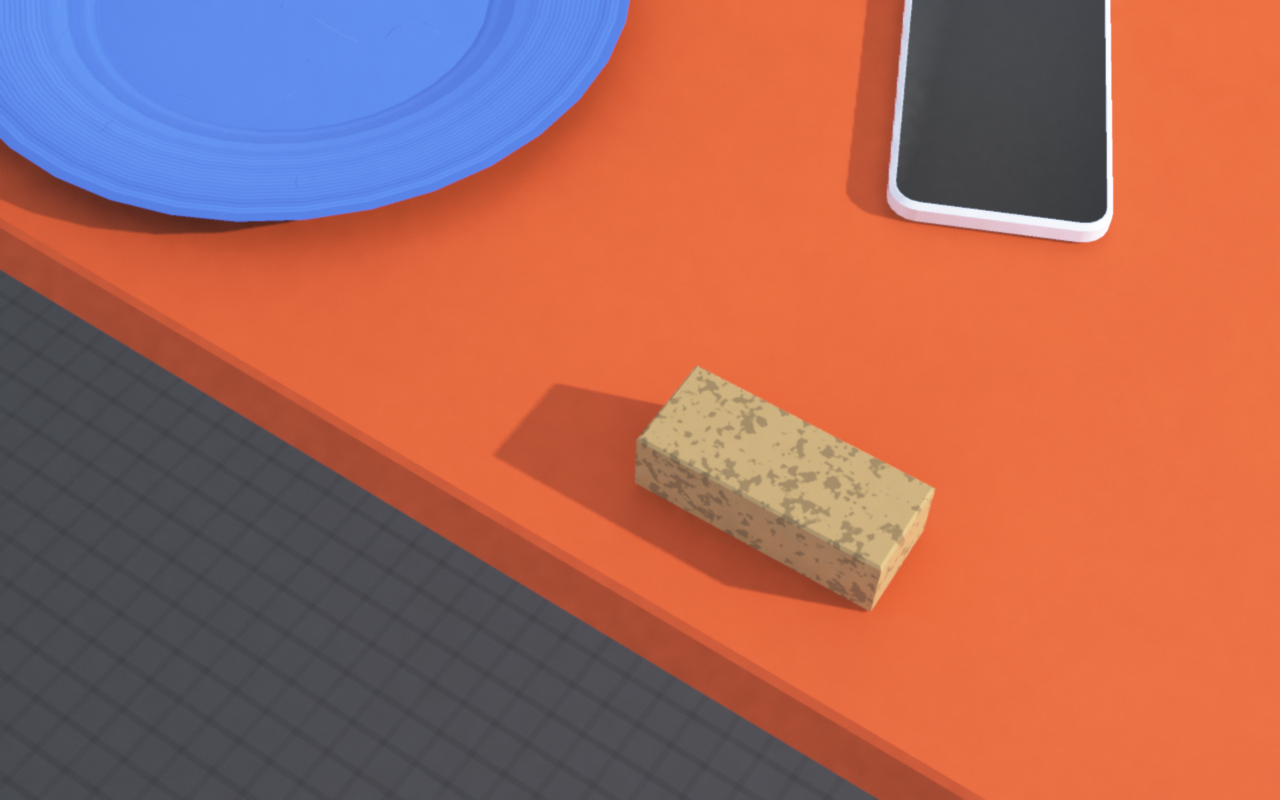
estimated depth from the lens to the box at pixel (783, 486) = 18.3 inches
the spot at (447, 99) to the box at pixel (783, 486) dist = 7.4 inches
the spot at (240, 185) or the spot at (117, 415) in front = The spot at (240, 185)
